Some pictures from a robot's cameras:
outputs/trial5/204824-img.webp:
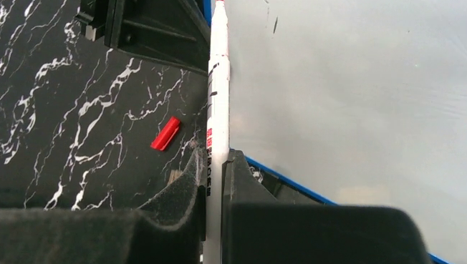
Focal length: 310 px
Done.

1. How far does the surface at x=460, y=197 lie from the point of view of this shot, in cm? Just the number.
19.4
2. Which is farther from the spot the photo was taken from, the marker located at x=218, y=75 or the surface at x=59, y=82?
surface at x=59, y=82
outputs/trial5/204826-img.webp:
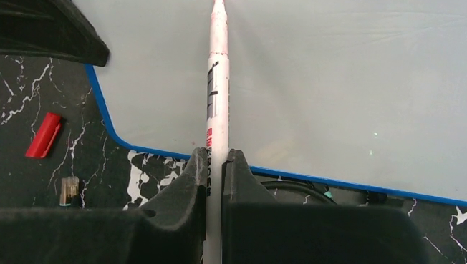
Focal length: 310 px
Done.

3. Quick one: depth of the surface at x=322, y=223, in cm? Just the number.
3.4
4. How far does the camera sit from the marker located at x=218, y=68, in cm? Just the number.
13.6
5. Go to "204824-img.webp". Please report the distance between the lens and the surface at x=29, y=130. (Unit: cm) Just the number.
42.3
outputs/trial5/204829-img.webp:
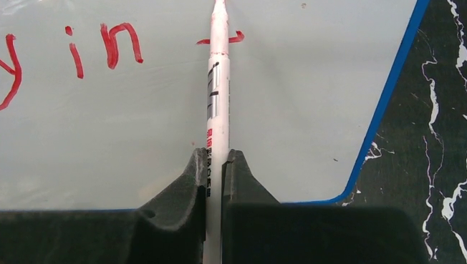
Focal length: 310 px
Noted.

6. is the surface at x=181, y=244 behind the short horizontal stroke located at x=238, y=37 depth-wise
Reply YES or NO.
NO.
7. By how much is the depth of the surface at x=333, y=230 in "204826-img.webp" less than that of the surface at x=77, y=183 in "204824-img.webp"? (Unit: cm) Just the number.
34.5
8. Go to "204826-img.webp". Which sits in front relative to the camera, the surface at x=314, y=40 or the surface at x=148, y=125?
surface at x=314, y=40
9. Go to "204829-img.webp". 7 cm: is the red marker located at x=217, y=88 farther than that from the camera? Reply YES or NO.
YES.
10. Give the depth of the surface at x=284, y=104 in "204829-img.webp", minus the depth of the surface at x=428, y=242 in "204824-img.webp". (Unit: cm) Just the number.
-5.5
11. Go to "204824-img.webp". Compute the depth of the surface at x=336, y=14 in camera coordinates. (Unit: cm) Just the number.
15.8
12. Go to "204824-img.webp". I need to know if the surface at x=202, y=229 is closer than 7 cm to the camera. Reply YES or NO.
NO.
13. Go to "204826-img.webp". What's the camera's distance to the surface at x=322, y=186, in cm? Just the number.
25.1
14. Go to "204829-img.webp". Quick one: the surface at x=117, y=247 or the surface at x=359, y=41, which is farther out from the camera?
surface at x=359, y=41
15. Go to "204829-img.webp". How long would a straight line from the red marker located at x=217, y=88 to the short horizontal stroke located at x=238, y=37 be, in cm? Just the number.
3.3
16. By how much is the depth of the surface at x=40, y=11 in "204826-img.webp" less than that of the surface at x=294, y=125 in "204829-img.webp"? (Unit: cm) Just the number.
4.4
